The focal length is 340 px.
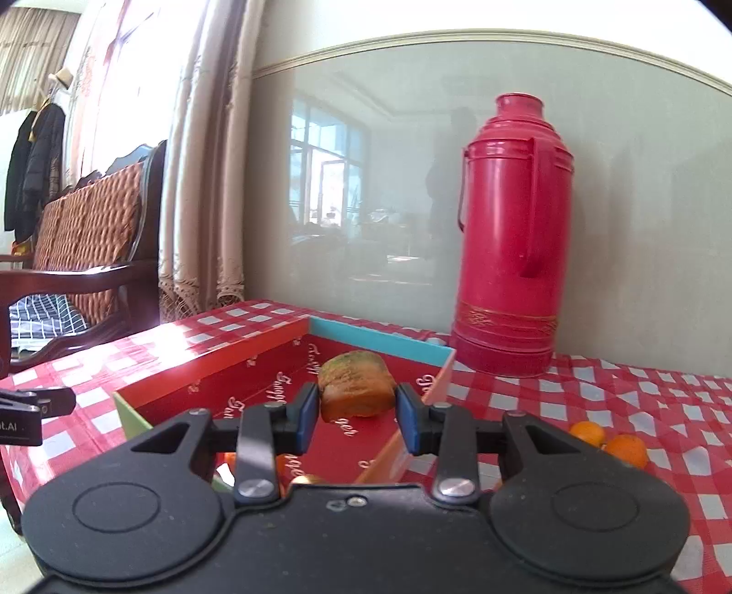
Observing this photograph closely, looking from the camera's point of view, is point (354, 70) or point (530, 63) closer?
point (530, 63)

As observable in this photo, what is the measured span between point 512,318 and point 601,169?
309 millimetres

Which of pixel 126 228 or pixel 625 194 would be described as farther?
pixel 126 228

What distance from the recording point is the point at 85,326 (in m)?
0.713

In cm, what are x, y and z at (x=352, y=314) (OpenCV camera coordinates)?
(-1.1, 0.8, 65.4)

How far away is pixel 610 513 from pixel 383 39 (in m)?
0.739

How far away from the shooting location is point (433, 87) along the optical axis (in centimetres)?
50.0

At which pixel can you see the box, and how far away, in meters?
[256,361], 0.312 meters

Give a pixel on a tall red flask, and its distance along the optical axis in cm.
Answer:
(513, 238), 35.6 cm

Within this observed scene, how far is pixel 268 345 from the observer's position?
326 millimetres

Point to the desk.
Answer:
[664,411]

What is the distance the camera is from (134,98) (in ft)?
3.575

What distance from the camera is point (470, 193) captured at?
0.403 meters

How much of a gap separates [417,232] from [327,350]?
0.961ft

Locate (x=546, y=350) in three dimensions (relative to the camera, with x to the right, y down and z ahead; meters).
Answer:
(0.241, 0.051, 0.386)

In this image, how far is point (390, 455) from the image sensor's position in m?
0.169

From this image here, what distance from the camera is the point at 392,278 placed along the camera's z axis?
0.603m

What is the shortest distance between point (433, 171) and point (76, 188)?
1.556 m

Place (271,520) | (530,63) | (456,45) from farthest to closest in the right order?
(456,45) → (530,63) → (271,520)

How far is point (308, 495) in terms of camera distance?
0.055 meters
